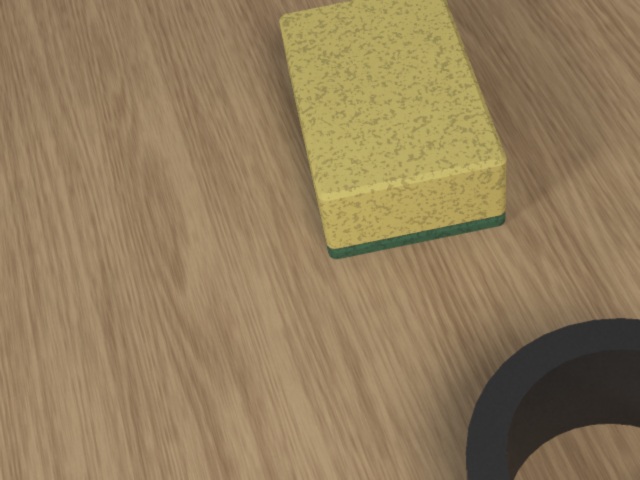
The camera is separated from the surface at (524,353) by 0.358 m.
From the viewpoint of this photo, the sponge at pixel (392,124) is 0.442 m away.
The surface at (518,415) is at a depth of 0.352 m.
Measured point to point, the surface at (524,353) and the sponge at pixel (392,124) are 0.124 m apart.
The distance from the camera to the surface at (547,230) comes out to 0.450 m.
